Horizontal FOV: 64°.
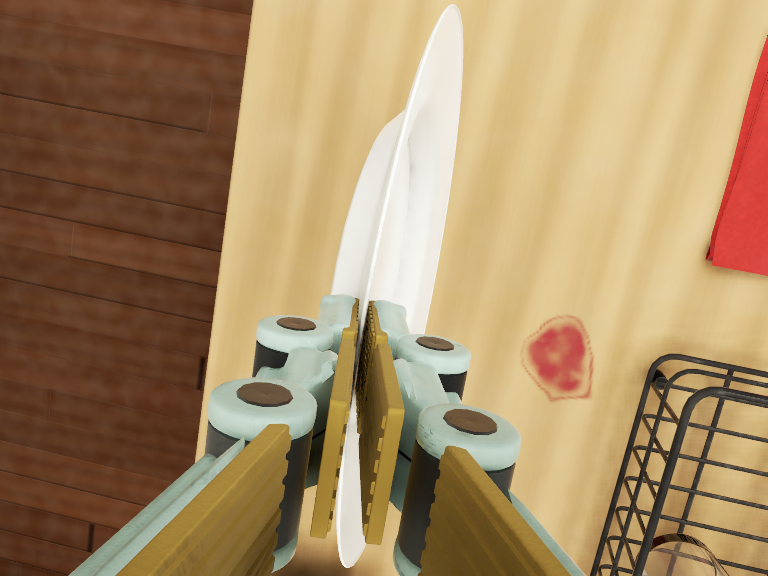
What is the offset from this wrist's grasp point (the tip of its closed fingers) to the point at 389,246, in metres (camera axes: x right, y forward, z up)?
(0.011, 0.139, 0.047)

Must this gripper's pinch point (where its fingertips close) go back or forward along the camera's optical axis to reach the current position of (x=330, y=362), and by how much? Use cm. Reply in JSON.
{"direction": "back", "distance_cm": 4.9}

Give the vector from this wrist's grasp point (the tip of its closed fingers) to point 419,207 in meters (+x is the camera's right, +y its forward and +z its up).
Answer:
(0.031, 0.190, 0.074)

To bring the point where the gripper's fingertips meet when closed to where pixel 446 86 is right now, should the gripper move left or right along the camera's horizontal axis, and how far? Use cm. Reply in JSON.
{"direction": "right", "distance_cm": 4.1}

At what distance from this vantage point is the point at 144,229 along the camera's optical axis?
1381mm

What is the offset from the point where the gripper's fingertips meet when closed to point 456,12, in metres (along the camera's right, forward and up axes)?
(0.041, 0.083, 0.149)

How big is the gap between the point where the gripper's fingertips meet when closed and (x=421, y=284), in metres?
0.223

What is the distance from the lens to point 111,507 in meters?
1.533

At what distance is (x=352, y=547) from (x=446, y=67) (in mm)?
232

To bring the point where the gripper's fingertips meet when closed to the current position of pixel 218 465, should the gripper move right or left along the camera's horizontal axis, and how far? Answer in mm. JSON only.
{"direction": "left", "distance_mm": 17}

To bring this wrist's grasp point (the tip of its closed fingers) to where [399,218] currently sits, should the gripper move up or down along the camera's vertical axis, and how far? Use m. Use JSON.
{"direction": "up", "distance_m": 0.064}

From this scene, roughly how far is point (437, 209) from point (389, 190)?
0.226 meters

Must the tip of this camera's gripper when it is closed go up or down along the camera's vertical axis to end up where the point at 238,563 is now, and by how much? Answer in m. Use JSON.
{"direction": "down", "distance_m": 0.020}

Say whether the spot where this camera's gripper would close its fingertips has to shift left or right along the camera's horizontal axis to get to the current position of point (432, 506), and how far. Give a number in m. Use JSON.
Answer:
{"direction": "right", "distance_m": 0.018}

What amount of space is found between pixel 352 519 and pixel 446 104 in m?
0.222

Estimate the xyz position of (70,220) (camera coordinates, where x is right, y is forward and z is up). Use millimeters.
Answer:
(-709, 1400, 153)

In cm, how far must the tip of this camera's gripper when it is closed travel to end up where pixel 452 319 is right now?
37.2

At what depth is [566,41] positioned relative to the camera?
50.7 centimetres

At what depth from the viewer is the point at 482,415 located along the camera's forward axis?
127 mm

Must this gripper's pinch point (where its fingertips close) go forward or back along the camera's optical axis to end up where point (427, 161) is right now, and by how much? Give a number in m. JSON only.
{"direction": "forward", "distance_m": 0.167}
